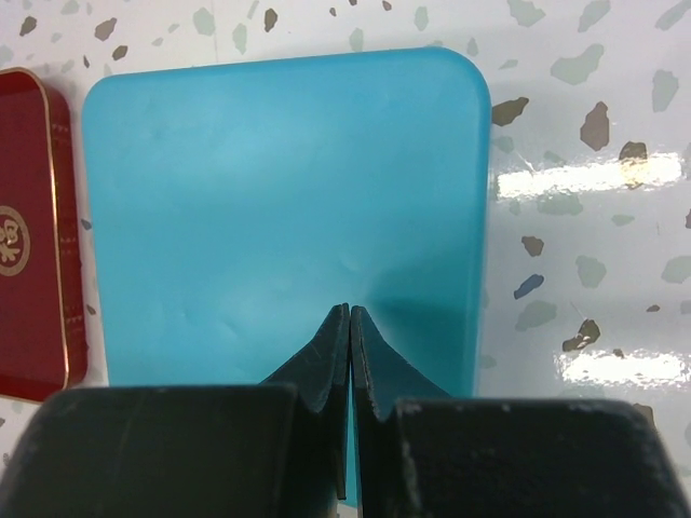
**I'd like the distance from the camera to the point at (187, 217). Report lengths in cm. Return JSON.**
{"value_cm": 18.4}

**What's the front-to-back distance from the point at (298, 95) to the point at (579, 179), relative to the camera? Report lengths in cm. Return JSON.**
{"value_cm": 3.6}

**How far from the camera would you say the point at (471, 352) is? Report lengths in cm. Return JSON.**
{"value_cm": 14.8}

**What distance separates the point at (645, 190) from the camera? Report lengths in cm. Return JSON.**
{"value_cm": 18.5}

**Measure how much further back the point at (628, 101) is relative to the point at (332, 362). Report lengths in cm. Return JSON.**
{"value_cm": 9.2}

